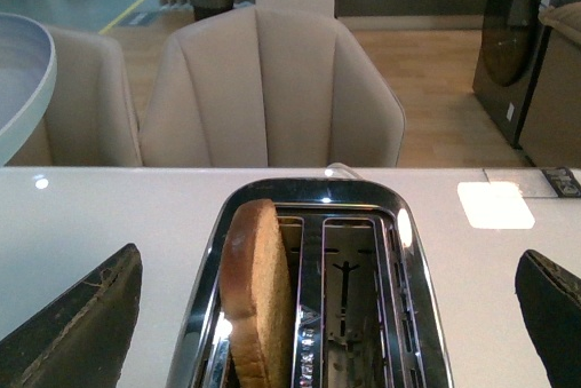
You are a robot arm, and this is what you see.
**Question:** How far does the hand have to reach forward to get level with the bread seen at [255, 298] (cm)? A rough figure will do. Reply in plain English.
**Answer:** In the gripper's forward direction, the gap from the tips to the bread seen at [255, 298] measures 10 centimetres.

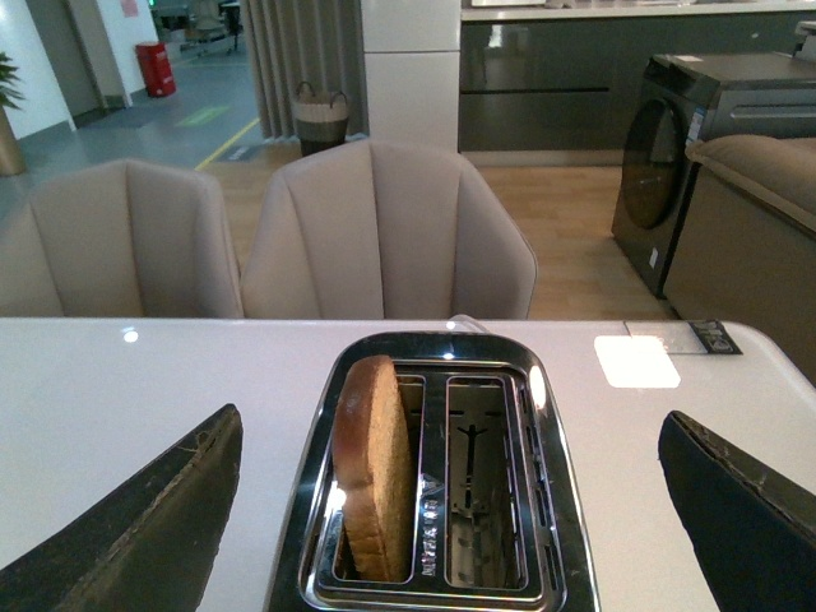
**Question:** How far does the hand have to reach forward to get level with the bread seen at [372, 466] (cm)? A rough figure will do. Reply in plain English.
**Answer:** In the gripper's forward direction, the gap from the tips to the bread seen at [372, 466] measures 10 centimetres.

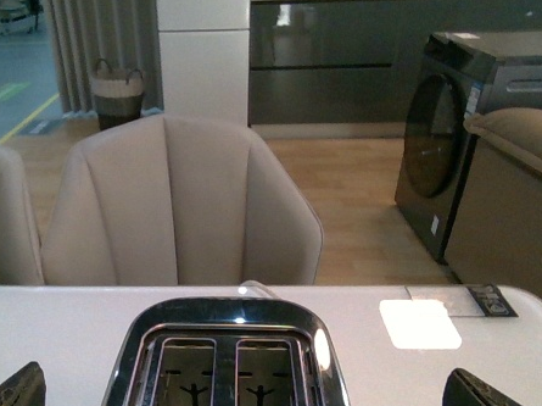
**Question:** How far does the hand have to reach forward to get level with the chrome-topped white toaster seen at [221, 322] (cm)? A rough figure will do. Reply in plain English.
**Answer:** In the gripper's forward direction, the gap from the tips to the chrome-topped white toaster seen at [221, 322] measures 21 centimetres.

